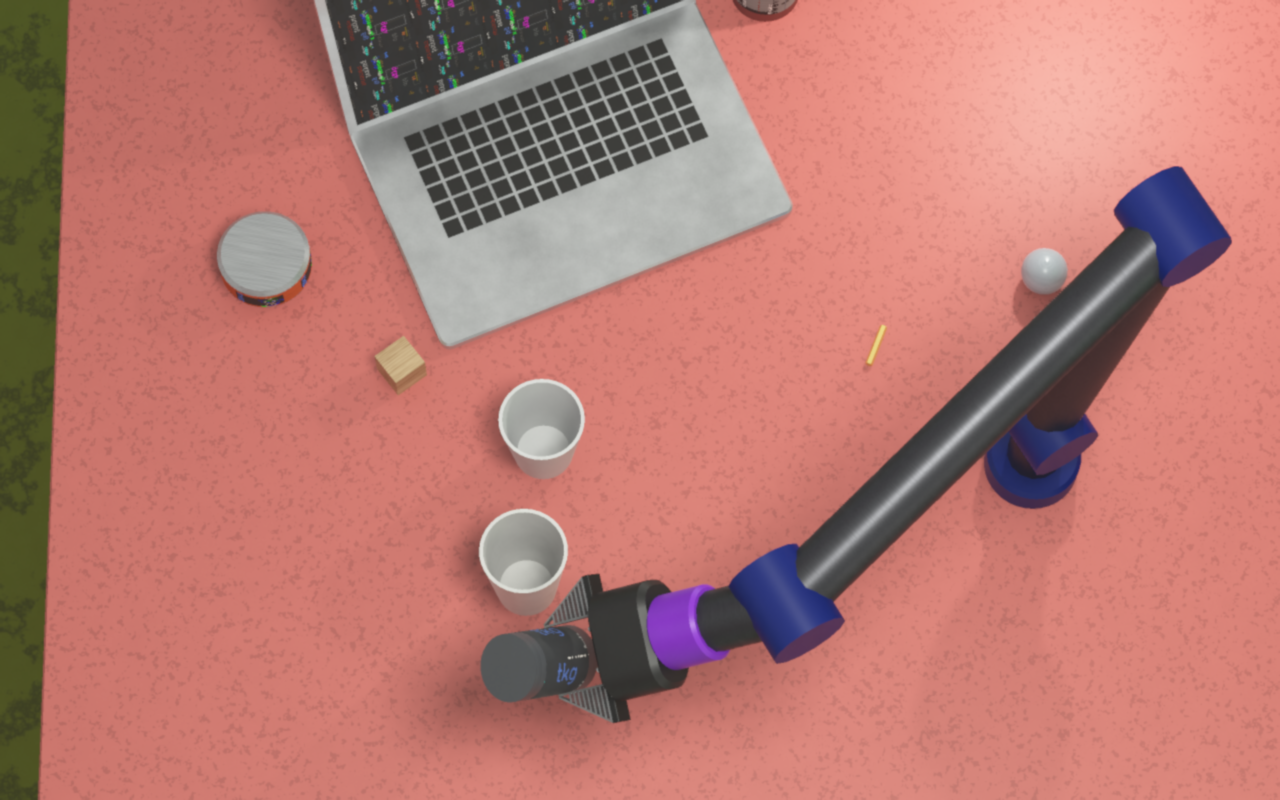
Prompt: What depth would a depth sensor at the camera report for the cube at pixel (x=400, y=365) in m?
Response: roughly 3.15 metres

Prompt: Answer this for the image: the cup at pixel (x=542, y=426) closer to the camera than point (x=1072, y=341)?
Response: no

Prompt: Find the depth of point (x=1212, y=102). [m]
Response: roughly 3.28 metres

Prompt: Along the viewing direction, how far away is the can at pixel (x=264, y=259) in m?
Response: roughly 3.19 metres

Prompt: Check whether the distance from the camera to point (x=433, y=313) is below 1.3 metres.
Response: no

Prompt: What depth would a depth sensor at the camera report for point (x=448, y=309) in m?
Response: roughly 3.19 metres

